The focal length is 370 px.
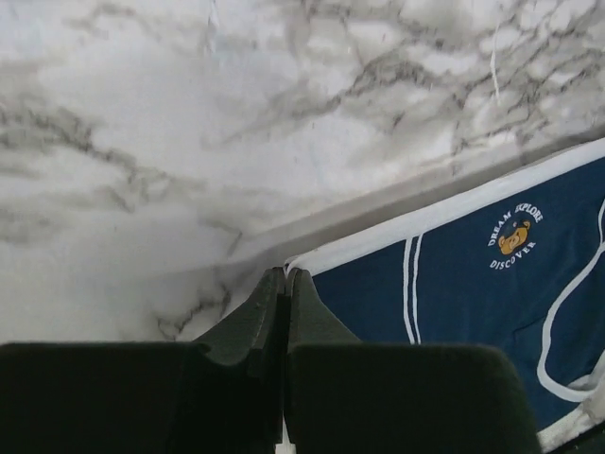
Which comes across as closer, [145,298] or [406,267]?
[145,298]

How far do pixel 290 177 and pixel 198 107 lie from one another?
4.4 centimetres

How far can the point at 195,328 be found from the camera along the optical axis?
0.15 meters

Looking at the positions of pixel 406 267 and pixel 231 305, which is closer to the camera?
pixel 231 305

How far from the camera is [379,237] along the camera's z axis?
169 millimetres

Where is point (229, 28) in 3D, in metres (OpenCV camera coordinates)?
(-0.026, -0.069, 0.126)

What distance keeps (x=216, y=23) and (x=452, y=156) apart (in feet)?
0.39

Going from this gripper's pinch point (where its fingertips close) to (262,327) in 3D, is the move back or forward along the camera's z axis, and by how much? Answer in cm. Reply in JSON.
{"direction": "back", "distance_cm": 6.3}

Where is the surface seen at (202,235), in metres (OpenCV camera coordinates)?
(-0.040, 0.001, 0.144)

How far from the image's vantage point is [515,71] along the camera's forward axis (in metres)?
0.18

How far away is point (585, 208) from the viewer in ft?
0.71

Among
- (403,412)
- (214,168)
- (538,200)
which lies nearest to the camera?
(403,412)

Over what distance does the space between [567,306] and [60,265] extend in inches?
11.36

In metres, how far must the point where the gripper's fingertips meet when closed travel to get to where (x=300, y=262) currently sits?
0.01

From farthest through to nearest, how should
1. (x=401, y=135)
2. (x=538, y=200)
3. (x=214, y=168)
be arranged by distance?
(x=538, y=200) → (x=401, y=135) → (x=214, y=168)

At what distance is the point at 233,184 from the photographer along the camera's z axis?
0.14 m

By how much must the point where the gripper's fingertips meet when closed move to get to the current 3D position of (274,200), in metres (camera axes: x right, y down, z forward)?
(-0.006, -0.031, 0.002)

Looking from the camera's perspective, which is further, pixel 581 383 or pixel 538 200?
pixel 581 383

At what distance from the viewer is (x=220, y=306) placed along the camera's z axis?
0.513 feet

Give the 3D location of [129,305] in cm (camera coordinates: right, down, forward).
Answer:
(-6.7, 2.9, 14.2)

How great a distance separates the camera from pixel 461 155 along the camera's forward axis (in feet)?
0.59

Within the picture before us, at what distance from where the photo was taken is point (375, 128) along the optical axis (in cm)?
15.8

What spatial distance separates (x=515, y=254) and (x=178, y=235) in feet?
0.59

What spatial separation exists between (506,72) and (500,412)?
0.19 meters

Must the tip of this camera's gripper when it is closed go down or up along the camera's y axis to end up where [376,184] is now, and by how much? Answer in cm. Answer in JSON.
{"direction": "up", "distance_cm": 4.0}

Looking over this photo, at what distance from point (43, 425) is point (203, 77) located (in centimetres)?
12.1

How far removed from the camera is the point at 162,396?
3.1cm
